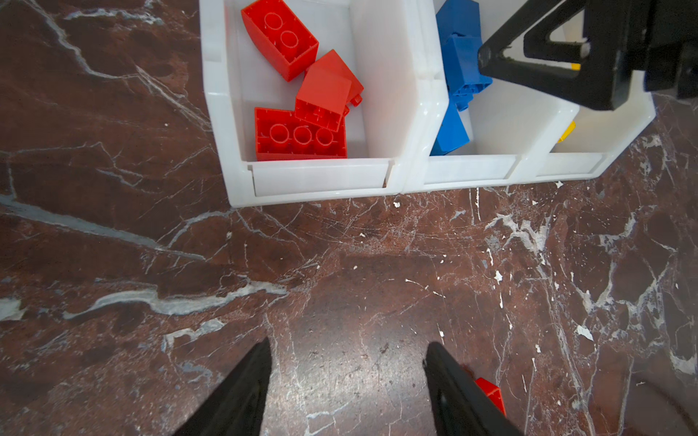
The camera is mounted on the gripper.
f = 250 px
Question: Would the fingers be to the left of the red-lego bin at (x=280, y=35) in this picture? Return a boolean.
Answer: false

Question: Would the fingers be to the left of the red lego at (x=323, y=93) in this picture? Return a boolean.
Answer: false

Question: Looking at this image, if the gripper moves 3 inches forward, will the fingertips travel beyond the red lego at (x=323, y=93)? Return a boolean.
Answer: false

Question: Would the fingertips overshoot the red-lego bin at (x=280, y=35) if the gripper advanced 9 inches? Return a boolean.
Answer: true

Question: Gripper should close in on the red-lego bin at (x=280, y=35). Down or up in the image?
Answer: up

